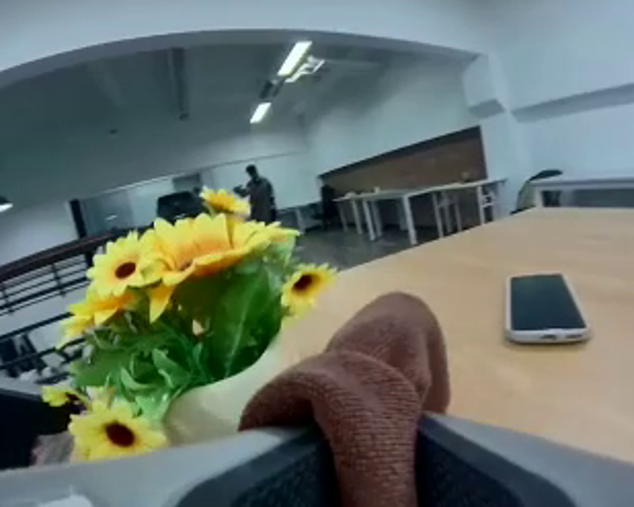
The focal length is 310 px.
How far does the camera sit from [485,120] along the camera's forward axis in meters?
2.98

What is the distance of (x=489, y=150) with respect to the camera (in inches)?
120.26

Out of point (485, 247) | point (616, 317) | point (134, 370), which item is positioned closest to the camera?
point (134, 370)

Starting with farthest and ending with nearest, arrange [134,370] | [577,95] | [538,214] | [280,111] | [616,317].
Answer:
[280,111]
[577,95]
[538,214]
[616,317]
[134,370]

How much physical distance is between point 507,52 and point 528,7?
51.0 centimetres

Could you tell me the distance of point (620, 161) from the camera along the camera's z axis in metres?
1.83

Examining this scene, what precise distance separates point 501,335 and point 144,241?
1.038 feet

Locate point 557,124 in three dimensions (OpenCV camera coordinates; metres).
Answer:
(2.297, -1.316, 2.313)

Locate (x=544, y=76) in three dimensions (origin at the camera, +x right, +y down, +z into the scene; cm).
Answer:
(209.3, -174.3, 219.5)

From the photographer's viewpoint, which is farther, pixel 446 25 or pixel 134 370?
pixel 446 25

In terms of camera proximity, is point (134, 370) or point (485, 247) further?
point (485, 247)

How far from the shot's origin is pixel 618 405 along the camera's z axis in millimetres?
134

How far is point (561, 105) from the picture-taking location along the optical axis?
7.236 ft

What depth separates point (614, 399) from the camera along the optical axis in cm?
14.0

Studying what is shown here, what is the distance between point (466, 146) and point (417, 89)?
1174 millimetres

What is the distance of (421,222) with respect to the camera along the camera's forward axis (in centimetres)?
468.9

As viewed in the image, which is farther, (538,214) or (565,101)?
(565,101)

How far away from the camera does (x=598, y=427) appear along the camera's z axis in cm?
12.9

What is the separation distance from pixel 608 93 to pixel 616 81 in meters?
0.16

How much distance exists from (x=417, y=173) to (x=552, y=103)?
2.36 meters

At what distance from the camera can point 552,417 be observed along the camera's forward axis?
0.15 meters

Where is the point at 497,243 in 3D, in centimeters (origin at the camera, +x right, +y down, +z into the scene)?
(39.3, -2.4, 59.9)

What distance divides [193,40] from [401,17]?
1.71m
